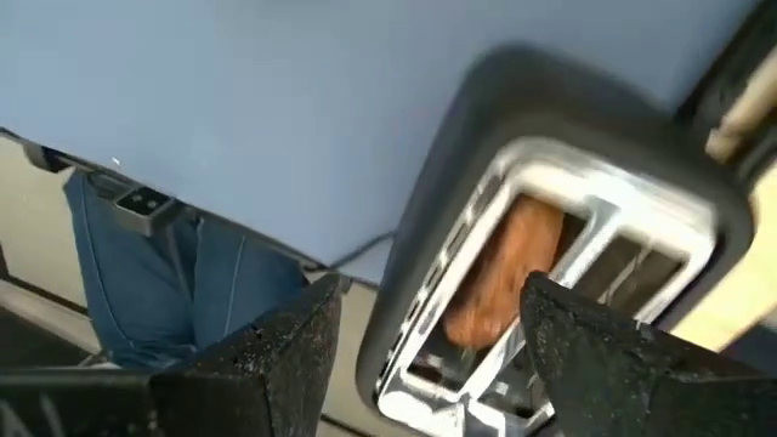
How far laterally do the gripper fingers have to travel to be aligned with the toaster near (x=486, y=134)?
1.2 inches to the right
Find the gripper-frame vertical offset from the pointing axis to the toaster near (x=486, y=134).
1.2 inches up
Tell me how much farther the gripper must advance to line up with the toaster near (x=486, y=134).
3.0 inches
